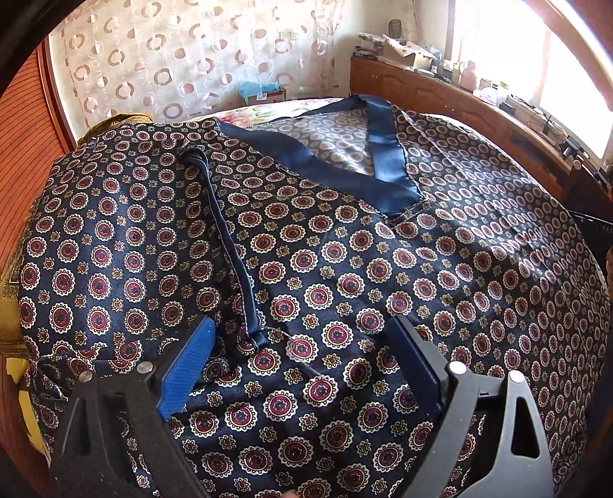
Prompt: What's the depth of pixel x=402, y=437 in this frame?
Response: About 78 millimeters.

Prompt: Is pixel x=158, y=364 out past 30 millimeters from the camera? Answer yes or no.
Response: yes

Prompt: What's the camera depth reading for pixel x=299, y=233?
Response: 149 millimeters.

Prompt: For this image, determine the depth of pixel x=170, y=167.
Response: Looks like 171 millimeters.

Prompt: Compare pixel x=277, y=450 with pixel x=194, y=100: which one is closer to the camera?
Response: Closer: pixel x=277, y=450

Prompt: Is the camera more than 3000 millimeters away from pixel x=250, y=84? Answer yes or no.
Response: no

